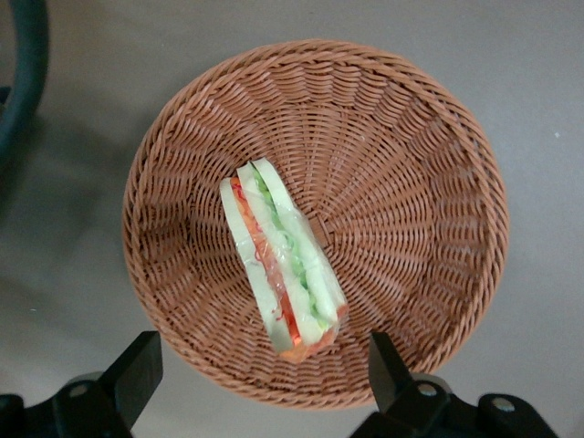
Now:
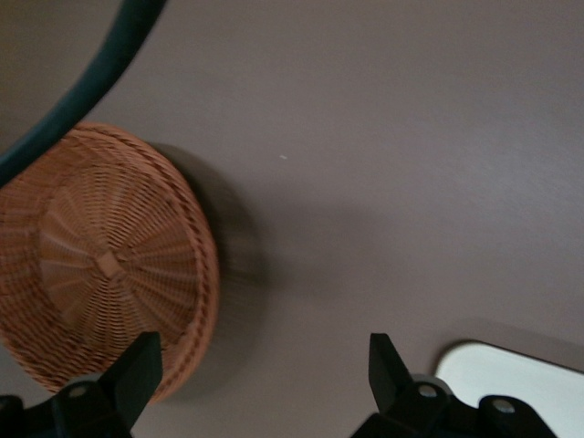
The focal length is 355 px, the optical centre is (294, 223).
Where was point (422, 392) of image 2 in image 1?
on the gripper
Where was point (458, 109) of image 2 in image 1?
out of view
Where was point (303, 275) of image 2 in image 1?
[538, 267]
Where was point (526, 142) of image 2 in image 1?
out of view
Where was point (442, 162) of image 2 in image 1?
out of view
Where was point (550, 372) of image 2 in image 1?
out of view
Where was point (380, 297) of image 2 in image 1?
out of view
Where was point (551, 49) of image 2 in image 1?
out of view
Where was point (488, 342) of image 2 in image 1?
out of view
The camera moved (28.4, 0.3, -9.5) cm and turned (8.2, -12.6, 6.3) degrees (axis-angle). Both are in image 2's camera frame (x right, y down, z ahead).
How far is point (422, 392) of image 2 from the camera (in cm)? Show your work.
Match in image 1: it moves with the camera, so can't triangulate
Estimated depth ≈ 10.2 cm
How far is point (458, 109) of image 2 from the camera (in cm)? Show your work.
Match in image 1: out of view, so can't triangulate
Estimated depth ≈ 30.3 cm
